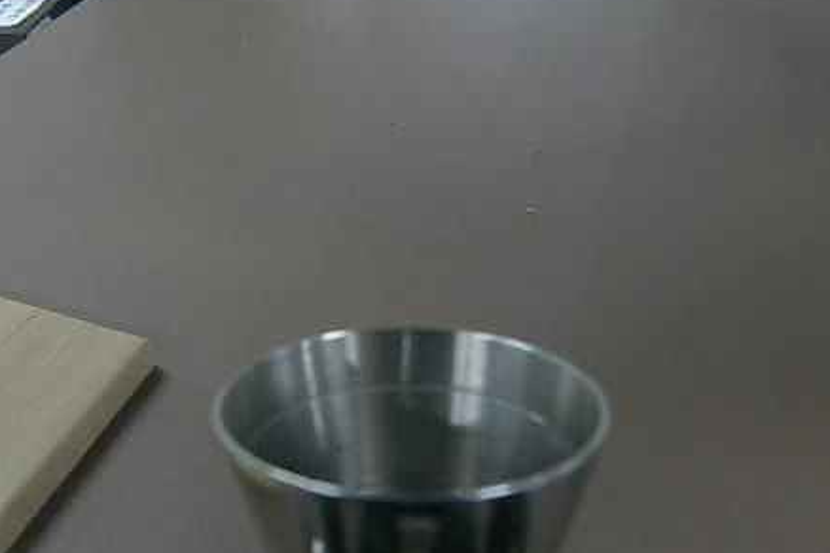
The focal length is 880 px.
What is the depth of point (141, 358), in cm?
39.4
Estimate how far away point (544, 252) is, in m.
0.443
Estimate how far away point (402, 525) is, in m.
0.092
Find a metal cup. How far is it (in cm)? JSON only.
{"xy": [412, 464], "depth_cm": 12.5}
